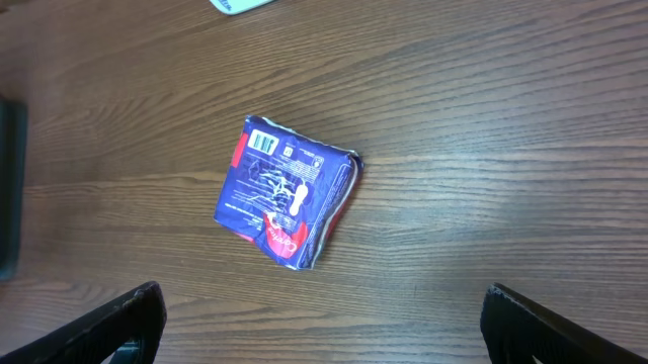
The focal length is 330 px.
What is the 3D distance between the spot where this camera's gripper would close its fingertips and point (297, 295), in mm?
288

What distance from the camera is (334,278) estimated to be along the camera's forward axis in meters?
0.351

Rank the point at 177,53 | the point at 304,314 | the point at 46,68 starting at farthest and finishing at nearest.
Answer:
the point at 46,68 > the point at 177,53 > the point at 304,314

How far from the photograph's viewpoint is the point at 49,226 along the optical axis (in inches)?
21.93

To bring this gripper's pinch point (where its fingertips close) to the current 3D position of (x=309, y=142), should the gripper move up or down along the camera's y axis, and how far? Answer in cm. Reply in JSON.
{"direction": "up", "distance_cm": 7.3}

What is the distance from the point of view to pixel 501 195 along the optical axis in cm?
29.7

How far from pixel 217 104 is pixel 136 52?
0.198 metres

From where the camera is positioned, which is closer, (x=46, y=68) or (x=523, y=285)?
(x=523, y=285)

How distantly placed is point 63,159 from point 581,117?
2.380ft

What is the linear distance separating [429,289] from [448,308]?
2.3 cm

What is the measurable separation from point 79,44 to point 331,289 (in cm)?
60.9

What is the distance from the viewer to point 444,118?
1.061ft

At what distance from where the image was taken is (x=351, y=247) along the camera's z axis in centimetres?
34.7

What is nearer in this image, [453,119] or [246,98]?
[453,119]

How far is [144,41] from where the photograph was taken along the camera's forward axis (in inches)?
20.03

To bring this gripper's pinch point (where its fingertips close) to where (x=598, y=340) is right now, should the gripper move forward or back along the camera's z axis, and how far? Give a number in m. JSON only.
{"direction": "back", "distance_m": 0.033}

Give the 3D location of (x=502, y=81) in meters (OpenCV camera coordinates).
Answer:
(0.171, -0.093, 0.307)

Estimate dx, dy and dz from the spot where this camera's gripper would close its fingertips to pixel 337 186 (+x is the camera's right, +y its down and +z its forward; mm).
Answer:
(16, -29, 215)

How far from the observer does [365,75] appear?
1.183 ft

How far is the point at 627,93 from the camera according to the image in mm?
269

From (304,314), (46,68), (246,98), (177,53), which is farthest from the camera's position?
(46,68)

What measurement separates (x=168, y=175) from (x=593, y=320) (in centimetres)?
49.2

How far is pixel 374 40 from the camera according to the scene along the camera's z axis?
1.182ft

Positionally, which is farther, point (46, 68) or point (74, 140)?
point (46, 68)

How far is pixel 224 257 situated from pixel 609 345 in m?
0.396

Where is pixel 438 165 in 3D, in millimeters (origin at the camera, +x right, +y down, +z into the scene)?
(115, -15, 321)

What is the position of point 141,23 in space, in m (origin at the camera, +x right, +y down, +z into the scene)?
(-0.285, -0.249, 0.516)
